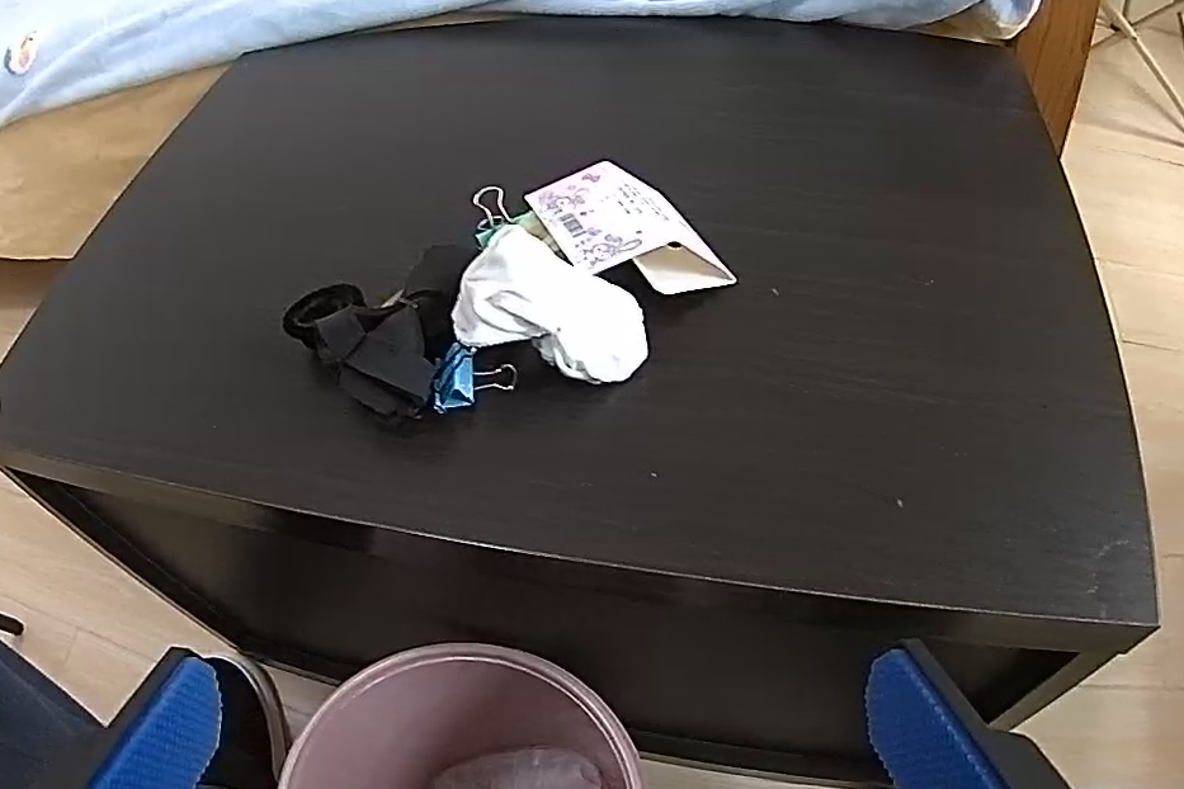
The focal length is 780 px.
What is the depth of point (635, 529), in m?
0.265
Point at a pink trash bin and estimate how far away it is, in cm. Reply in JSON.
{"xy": [414, 714], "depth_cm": 48.1}
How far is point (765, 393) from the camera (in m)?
0.286
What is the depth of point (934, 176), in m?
0.338
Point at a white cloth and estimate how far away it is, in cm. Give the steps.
Position in the image: (520, 291)
Endpoints: (463, 277), (644, 331)
Size in pixels = sqrt((644 - 463)^2 + (331 - 277)^2) = 189 px
Actual size ≈ 7.1 cm
Depth = focal length * actual size / size in pixels = 780 * 7.1 / 189 = 29.3 cm
